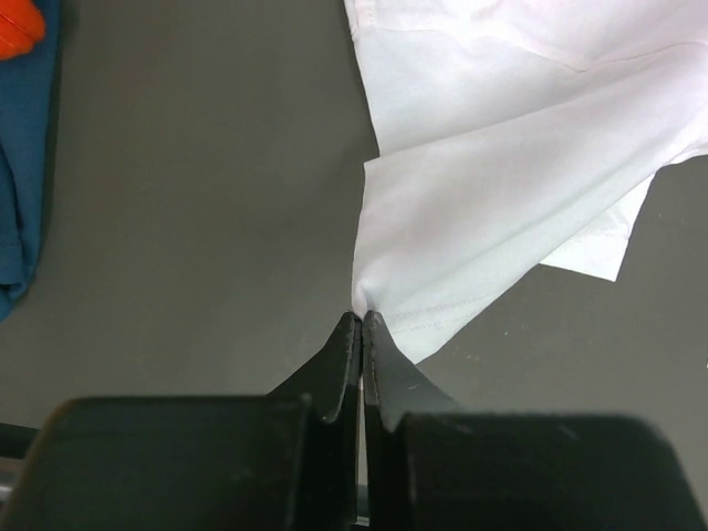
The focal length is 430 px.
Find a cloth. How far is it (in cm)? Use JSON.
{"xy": [25, 74], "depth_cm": 16.8}
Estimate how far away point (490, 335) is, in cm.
22.6
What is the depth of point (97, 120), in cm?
18.8
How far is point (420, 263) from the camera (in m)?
0.189
